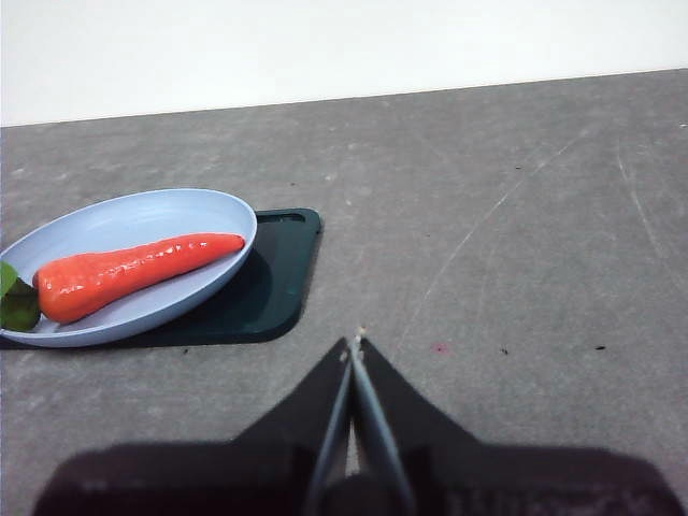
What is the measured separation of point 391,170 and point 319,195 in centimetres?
8.3

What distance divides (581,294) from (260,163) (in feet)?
1.218

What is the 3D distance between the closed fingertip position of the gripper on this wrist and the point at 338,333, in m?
0.186

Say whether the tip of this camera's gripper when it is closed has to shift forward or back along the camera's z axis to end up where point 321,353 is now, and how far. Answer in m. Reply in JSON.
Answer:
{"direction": "forward", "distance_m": 0.172}

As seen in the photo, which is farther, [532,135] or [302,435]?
[532,135]

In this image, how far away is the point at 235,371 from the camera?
0.953 feet

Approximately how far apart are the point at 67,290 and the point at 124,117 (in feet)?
1.814

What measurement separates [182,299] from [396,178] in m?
0.259

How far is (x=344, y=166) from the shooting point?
1.720 feet

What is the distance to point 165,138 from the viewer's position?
26.21 inches

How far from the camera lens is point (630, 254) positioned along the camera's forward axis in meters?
0.339

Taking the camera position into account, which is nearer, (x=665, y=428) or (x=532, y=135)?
(x=665, y=428)

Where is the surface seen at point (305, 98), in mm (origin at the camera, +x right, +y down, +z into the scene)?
(-71, -240, 736)

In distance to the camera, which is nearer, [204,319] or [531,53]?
[204,319]

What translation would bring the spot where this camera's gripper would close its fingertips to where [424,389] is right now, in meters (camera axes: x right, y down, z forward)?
(0.038, 0.043, 0.140)

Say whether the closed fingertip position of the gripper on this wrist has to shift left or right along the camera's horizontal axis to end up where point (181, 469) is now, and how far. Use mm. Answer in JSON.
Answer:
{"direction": "left", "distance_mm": 20}

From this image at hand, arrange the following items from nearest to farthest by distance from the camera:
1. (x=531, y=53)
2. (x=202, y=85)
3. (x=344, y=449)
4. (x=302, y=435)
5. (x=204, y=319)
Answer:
1. (x=302, y=435)
2. (x=344, y=449)
3. (x=204, y=319)
4. (x=531, y=53)
5. (x=202, y=85)

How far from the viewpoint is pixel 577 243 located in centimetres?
35.8

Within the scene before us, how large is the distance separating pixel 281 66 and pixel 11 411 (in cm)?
57.6

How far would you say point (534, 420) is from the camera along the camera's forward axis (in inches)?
9.45

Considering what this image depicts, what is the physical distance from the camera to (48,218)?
0.492 m

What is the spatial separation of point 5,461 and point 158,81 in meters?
0.622

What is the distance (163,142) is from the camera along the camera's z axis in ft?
2.129

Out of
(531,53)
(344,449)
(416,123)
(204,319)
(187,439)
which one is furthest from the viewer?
(531,53)

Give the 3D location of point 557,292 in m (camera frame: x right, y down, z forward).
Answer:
(0.133, 0.024, 0.316)

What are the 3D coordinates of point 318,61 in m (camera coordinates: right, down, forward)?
(-0.049, -0.283, 0.706)

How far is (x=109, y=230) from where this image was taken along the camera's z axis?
421mm
